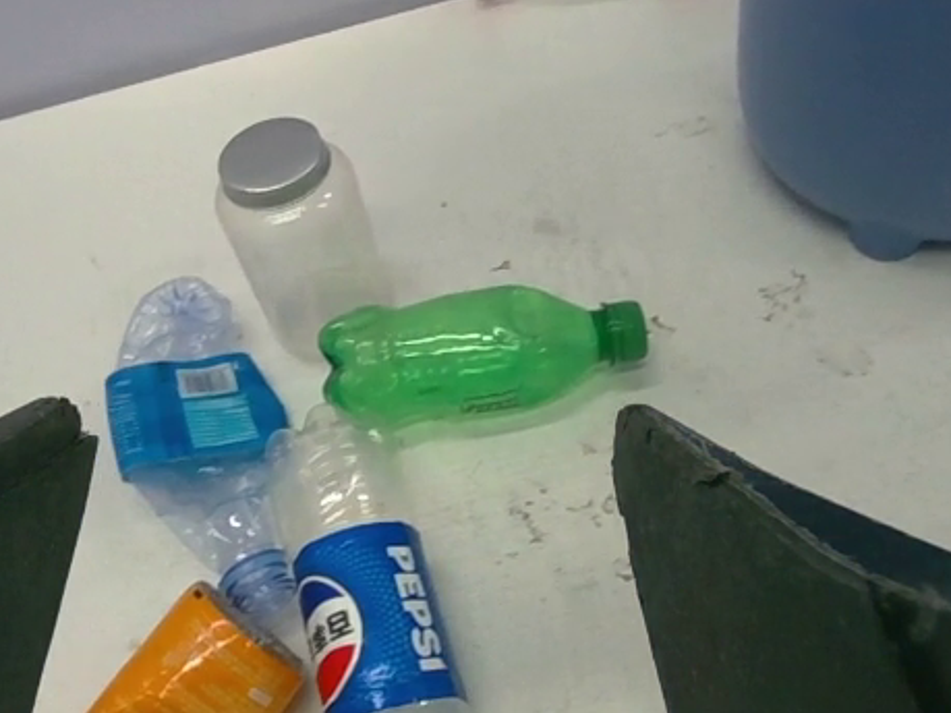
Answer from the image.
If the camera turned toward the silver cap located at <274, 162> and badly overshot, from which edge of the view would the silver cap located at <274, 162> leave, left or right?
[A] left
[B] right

[B] right

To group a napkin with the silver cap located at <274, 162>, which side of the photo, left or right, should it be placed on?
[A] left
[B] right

[A] left

